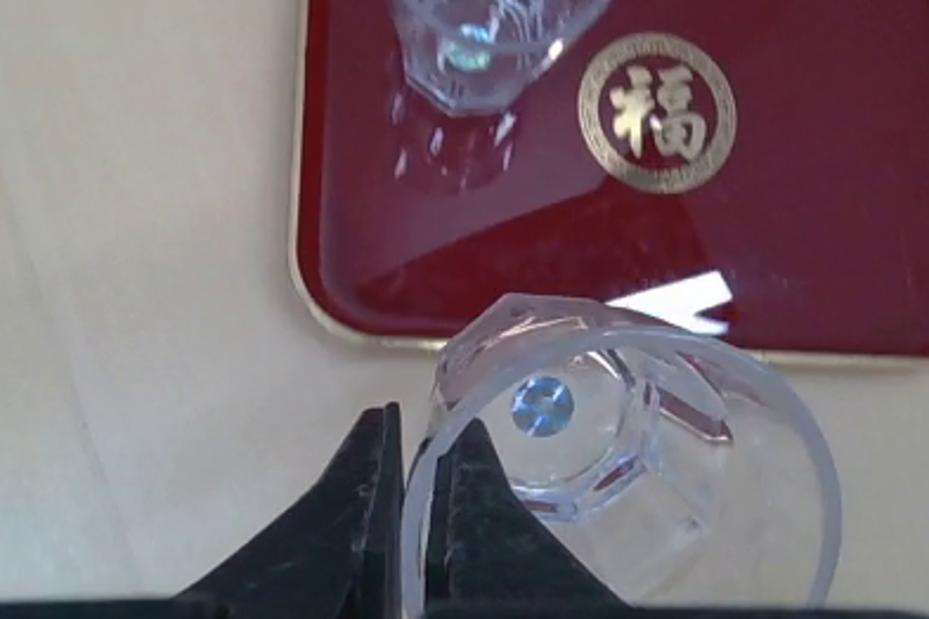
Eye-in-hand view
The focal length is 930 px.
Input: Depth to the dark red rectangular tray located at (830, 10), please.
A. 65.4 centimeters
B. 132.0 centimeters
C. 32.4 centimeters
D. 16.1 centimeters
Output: C
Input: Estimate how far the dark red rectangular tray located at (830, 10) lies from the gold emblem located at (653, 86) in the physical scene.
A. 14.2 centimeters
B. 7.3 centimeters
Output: B
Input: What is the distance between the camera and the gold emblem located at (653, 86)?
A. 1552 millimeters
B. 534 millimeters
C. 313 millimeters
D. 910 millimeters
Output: C
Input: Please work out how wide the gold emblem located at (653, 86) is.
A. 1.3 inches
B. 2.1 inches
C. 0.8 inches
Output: B
